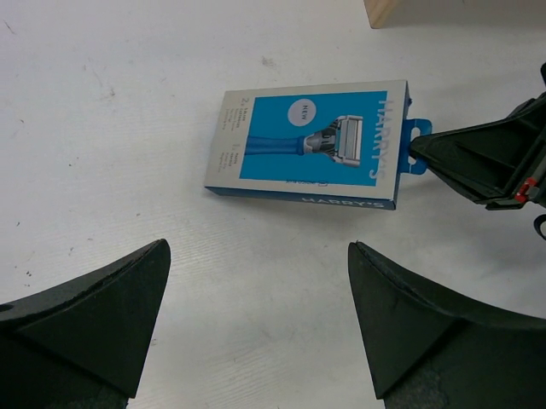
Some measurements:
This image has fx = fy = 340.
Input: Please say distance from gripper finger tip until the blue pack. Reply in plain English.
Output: The separation between the fingertips and the blue pack measures 18.3 cm.
